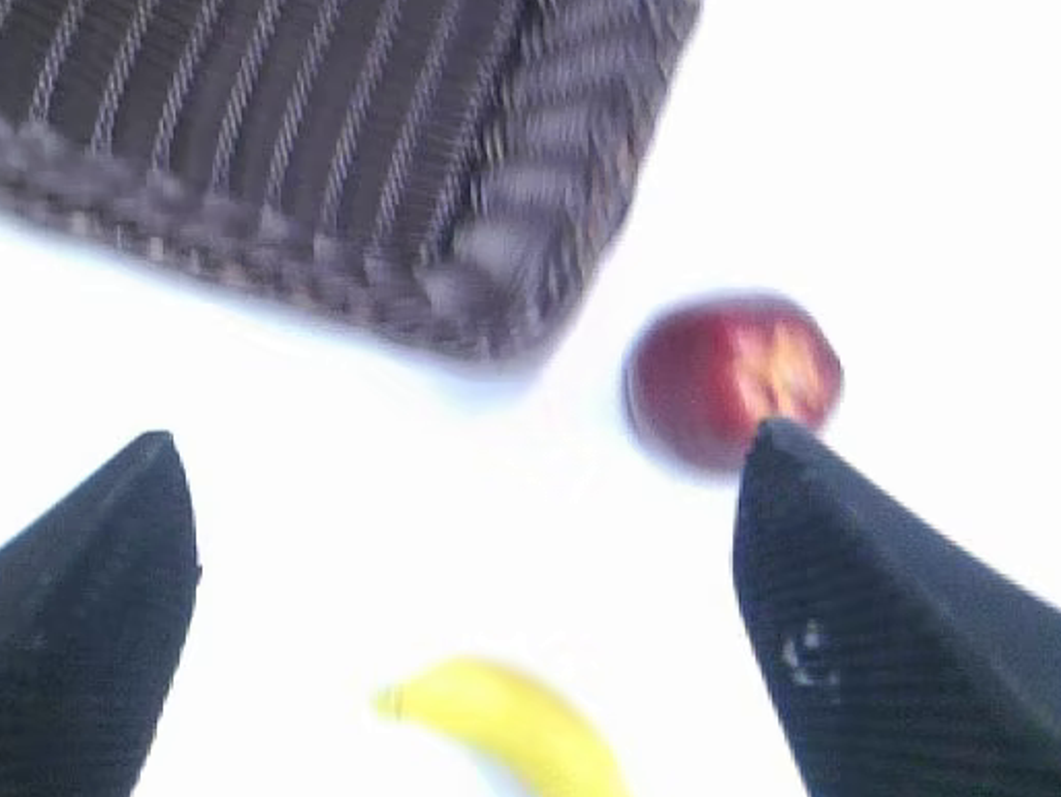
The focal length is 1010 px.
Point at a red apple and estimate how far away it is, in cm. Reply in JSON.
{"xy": [733, 378], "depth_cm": 32.5}
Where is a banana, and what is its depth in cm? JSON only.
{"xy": [510, 738], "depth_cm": 36.2}
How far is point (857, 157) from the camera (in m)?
0.394
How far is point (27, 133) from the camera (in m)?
0.362
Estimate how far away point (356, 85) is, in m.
0.376
